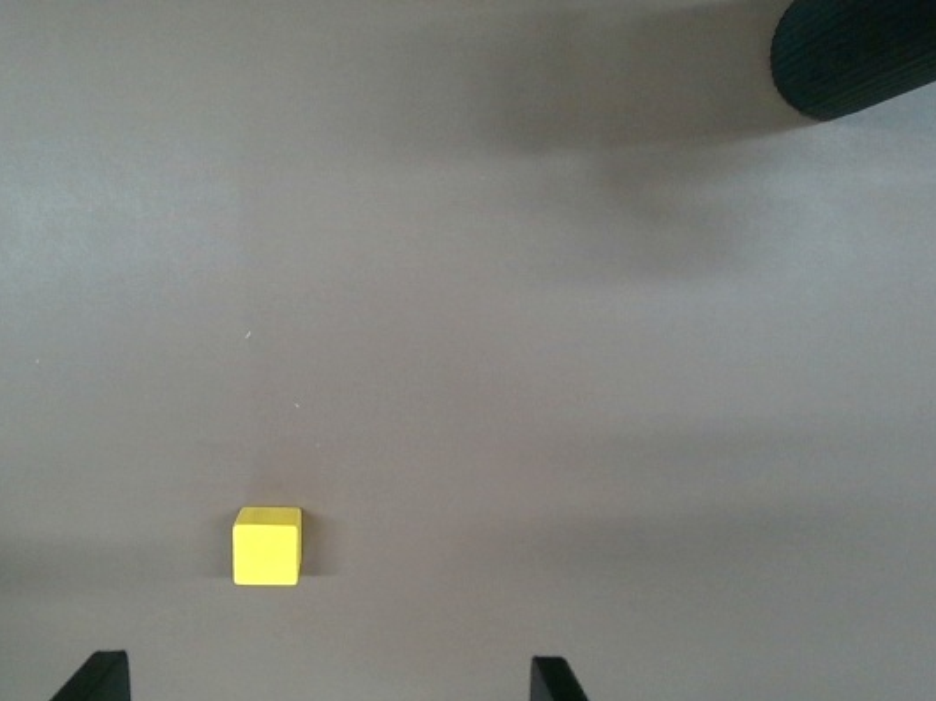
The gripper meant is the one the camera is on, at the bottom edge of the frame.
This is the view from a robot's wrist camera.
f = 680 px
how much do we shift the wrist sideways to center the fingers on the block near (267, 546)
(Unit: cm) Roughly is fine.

Left 7 cm

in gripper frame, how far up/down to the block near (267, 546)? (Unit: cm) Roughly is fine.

Down 8 cm

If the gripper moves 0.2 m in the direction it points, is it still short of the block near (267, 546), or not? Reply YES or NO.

YES

